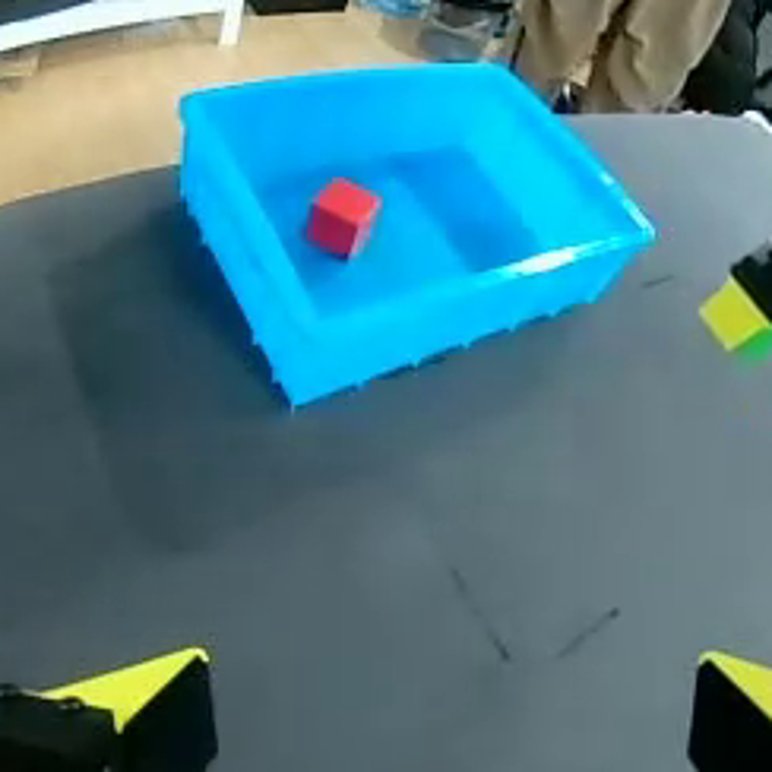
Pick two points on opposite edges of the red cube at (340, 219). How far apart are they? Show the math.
Real size: about 4.4 cm
Edge pixels: (328, 256), (353, 181)
Size in pixels = sqrt((353 - 328)^2 + (256 - 181)^2) = 79 px
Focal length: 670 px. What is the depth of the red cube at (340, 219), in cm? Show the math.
Depth = focal length * real size / size in pixels = 670 * 4.4 / 79 = 37.3 cm
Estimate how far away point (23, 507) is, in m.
0.244
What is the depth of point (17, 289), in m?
0.290
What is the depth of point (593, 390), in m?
0.383
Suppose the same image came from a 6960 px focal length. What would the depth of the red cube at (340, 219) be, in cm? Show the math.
Depth = focal length * real size / size in pixels = 6960 * 4.4 / 79 = 387.6 cm
